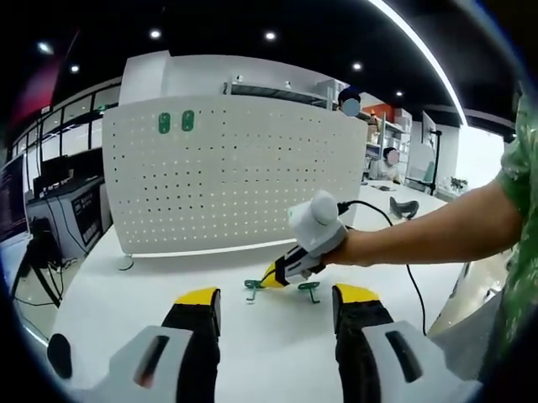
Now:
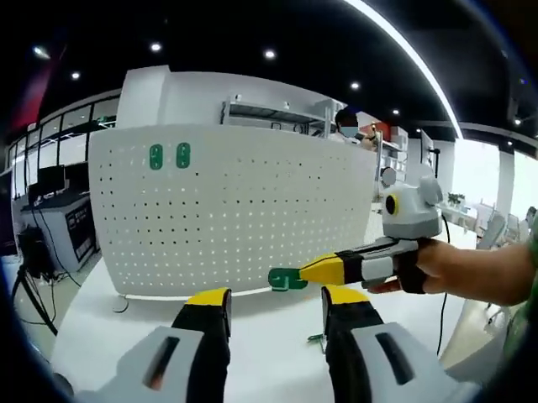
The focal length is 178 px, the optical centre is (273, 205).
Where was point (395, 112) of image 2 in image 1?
[398, 94]
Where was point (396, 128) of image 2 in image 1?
[399, 110]
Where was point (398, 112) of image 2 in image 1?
[402, 94]
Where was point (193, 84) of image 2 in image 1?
[194, 67]
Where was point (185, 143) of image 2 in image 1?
[189, 111]
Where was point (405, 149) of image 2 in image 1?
[409, 130]
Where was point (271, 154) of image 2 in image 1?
[265, 118]
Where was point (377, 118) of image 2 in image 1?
[380, 99]
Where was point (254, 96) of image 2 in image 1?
[255, 77]
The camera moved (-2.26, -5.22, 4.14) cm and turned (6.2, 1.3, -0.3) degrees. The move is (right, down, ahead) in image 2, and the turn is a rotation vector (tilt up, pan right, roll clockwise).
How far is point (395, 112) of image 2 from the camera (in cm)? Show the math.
Same point in image 1: (398, 94)
Lens distortion: too large to triangulate
Estimated depth ≈ 315.3 cm
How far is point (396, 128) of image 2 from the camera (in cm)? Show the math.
Same point in image 1: (399, 110)
Lens distortion: too large to triangulate
Estimated depth ≈ 368.0 cm
